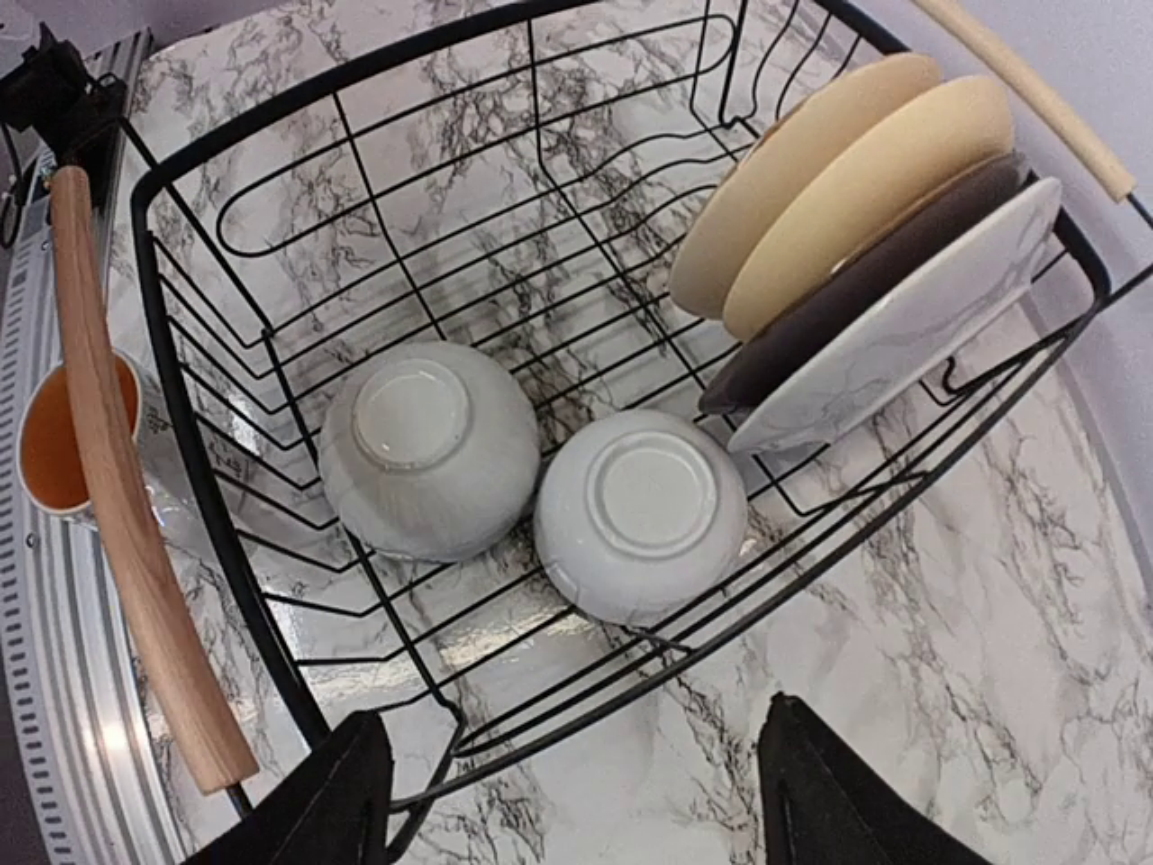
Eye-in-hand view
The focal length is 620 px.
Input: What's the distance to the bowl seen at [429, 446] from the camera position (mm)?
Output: 268 millimeters.
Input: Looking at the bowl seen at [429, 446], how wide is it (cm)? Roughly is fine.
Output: 11 centimeters.
